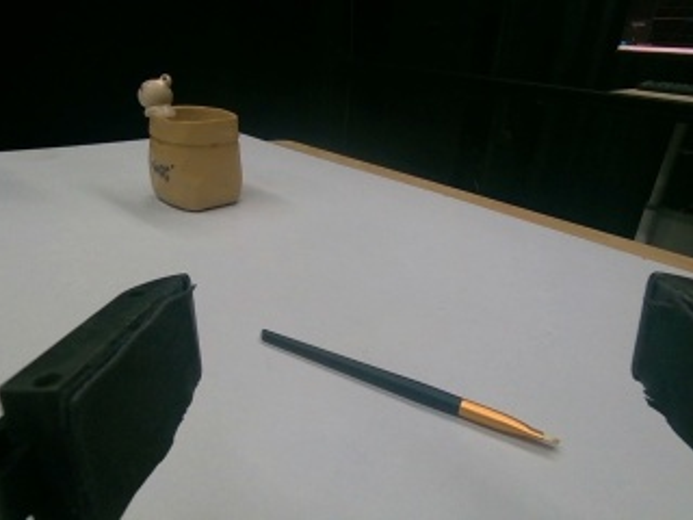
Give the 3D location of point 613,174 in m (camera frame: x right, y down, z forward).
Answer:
(1.107, -0.354, 1.881)

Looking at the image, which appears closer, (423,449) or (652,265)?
(423,449)

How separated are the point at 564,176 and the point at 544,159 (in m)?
0.114

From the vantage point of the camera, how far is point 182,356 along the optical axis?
8.4 centimetres

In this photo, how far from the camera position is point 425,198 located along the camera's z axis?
1.621 ft

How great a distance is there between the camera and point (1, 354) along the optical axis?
228 mm

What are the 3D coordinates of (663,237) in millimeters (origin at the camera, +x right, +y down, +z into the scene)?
(1062, -76, 1511)

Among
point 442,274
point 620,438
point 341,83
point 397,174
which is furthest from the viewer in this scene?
point 341,83

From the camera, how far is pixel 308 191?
49.0 centimetres

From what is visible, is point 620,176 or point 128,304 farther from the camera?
point 620,176

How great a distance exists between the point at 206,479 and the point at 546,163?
2.153 m

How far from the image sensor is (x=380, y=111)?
5.489ft

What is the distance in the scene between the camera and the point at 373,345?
0.813 ft

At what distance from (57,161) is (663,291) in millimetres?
592

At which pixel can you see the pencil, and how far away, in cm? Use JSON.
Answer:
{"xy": [406, 386], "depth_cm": 21.1}

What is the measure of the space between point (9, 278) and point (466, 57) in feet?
5.901

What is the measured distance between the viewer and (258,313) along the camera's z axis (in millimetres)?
272

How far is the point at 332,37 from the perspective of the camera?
4.671 ft
